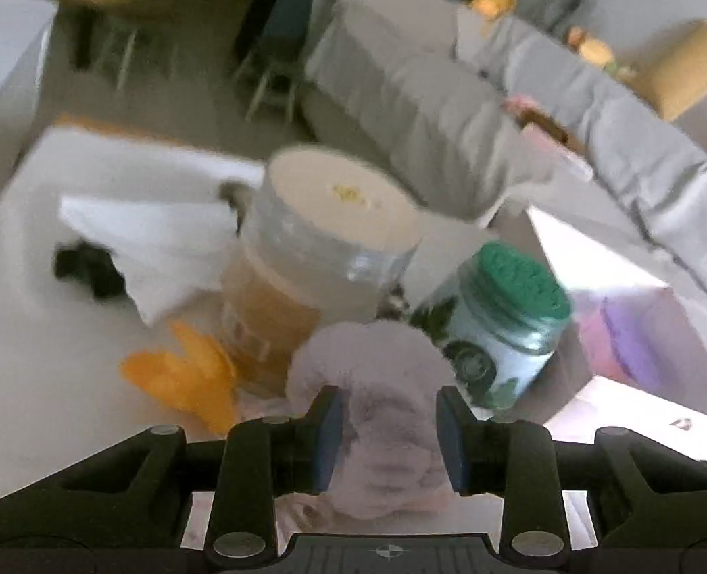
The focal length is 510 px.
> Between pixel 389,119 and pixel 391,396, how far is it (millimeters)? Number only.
1168
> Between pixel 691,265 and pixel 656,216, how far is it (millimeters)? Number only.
171
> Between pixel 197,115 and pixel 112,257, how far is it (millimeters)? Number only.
1482
